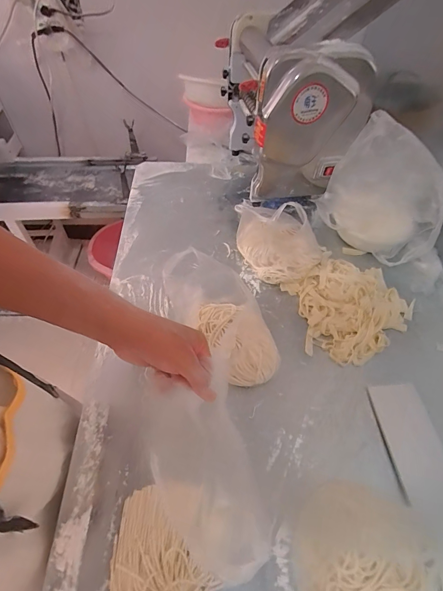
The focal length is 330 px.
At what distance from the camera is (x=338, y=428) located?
0.56 meters

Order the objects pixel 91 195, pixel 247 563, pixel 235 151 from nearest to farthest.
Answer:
pixel 247 563 < pixel 235 151 < pixel 91 195

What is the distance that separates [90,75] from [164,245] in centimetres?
81.9

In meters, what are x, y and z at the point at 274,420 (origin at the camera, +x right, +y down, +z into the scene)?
(0.093, 0.218, 0.568)

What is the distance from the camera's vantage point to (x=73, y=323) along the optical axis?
366mm

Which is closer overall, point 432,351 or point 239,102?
point 432,351

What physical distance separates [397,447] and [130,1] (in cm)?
137.8

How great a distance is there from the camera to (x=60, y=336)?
5.309 feet

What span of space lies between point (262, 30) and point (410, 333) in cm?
76.3

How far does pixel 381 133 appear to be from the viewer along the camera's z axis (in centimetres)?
70.6

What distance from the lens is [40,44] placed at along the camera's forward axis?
1118mm

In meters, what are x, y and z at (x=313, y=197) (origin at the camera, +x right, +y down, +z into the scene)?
(0.268, -0.284, 0.945)

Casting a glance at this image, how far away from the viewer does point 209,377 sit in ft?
1.27

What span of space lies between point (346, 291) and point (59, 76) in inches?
50.49

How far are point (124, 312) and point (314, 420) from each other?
398 mm

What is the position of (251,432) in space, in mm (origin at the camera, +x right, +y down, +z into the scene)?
(52, 233, 556)

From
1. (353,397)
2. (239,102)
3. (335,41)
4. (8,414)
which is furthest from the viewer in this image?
(239,102)

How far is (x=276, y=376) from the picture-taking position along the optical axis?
0.62m

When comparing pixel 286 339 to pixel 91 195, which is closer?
pixel 286 339

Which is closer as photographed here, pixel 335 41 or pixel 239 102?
pixel 335 41

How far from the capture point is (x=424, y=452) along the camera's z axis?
1.923 feet

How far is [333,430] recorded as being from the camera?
1.835ft

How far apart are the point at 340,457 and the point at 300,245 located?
1.455ft
